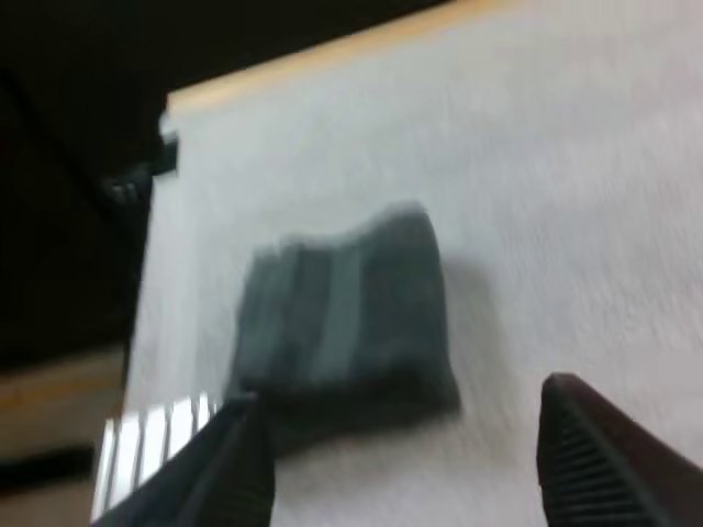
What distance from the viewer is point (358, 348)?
0.389 metres

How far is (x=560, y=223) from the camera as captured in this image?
50.0 cm

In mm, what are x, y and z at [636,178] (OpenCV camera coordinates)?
(206, -74, 515)

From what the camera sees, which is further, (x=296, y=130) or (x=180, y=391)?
(x=296, y=130)

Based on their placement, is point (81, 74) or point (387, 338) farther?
point (81, 74)

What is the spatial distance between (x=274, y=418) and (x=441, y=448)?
0.326ft

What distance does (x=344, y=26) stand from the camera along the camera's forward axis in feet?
2.726

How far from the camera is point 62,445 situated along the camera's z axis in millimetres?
1468

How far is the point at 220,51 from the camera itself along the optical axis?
88.1 centimetres

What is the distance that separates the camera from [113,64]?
921 millimetres

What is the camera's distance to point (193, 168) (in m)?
0.684

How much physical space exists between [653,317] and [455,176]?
0.214m

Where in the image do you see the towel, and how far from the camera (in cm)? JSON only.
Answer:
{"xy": [346, 313], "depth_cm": 40.8}

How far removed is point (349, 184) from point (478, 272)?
0.169 metres

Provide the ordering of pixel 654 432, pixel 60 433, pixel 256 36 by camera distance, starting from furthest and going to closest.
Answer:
pixel 60 433
pixel 256 36
pixel 654 432

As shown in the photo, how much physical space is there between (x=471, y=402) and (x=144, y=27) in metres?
0.713

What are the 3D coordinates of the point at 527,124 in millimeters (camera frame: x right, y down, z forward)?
(143, -134, 597)

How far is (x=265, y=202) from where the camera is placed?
61.3 centimetres
